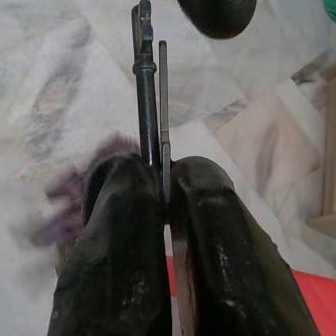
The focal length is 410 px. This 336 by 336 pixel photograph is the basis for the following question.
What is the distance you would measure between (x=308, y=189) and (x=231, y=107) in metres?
0.34

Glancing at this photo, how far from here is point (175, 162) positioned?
3.77 inches

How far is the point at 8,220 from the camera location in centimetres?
77.8

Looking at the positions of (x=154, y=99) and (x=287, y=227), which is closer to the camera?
(x=154, y=99)

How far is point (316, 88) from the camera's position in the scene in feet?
4.46

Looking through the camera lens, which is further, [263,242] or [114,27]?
[114,27]

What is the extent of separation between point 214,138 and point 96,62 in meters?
0.36

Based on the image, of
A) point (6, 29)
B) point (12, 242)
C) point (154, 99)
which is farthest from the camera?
point (6, 29)

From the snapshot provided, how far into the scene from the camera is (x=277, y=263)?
7.0cm

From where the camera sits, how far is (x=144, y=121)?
10.5 centimetres

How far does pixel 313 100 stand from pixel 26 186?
0.96 metres

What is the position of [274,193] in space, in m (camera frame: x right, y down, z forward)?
(0.295, 0.071, 1.144)

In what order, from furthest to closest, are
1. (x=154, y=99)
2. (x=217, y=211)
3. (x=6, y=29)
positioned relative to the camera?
(x=6, y=29)
(x=154, y=99)
(x=217, y=211)

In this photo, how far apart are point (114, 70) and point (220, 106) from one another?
12.53 inches

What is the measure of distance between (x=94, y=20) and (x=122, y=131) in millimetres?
296

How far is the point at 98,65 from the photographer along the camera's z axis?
3.191 ft

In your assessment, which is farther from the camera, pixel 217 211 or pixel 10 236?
pixel 10 236

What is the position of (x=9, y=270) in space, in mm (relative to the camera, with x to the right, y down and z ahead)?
(-300, 194, 756)

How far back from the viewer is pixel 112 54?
99.9 cm

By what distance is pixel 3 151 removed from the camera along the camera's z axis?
810mm

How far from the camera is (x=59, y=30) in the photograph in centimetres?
94.7

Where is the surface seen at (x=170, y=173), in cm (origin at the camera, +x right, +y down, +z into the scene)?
(0.0, 0.1, 9.5)

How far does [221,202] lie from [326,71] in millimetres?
1447
